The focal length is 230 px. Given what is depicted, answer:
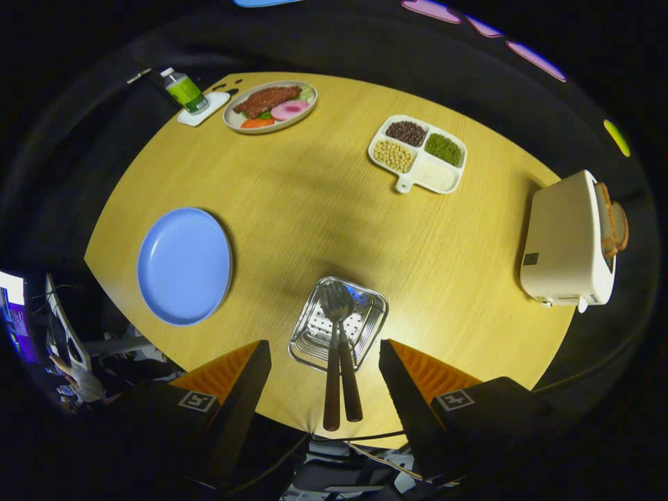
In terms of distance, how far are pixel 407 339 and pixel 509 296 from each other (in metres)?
0.198

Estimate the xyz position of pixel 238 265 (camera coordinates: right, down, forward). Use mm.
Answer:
(-150, 26, 335)

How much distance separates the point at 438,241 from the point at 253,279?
0.288 meters

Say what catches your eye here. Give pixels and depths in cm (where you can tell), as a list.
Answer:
- white toaster [566,243]
- blue plate [184,266]: 33.4 cm
- spoon bowl [338,303]
- wire cutlery holder [364,327]
- wooden table [309,195]: 35.3 cm
- green bottle [184,90]

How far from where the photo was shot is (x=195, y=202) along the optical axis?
366 mm

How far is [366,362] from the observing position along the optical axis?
286mm

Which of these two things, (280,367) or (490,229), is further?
(490,229)

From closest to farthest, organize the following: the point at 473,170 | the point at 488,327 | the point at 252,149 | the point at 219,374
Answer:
the point at 219,374 < the point at 488,327 < the point at 473,170 < the point at 252,149

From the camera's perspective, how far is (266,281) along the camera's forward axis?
32.6 centimetres

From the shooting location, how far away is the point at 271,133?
1.282ft

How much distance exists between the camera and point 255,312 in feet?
1.037

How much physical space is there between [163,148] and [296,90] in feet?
1.236

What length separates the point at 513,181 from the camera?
340 millimetres

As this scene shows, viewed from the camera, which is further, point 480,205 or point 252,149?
point 252,149

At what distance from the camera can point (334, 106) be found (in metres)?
0.401

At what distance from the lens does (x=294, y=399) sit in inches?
10.95

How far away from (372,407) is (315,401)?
0.089 m

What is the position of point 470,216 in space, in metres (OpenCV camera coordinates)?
(0.227, -0.066, 0.327)
